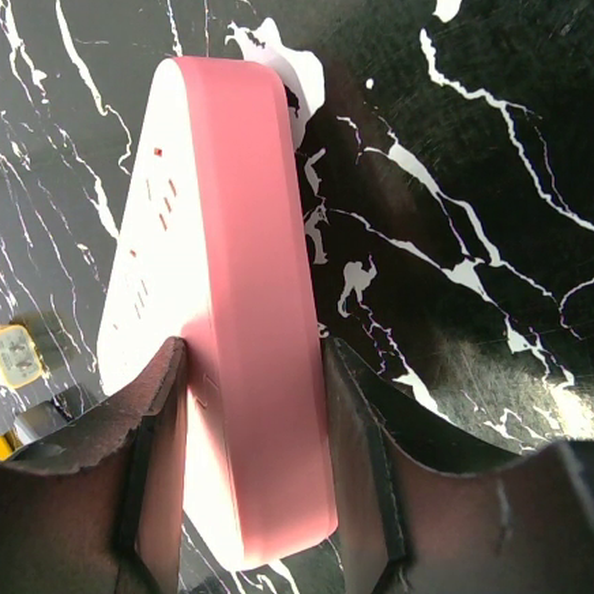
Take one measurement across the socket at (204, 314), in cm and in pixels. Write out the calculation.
Real size ≈ 12.8 cm
Edges: (174, 59), (234, 568)
Apparent size = √((234 - 174)² + (568 - 59)²) = 513 px
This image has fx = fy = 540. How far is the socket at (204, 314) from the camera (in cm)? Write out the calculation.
Depth = focal length · real size / apparent size = 540 · 12.8 / 513 = 13.5 cm
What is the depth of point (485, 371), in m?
0.141
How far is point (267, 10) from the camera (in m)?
0.148
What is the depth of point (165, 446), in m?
0.098
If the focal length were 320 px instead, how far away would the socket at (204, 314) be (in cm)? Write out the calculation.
Depth = focal length · real size / apparent size = 320 · 12.8 / 513 = 8.0 cm
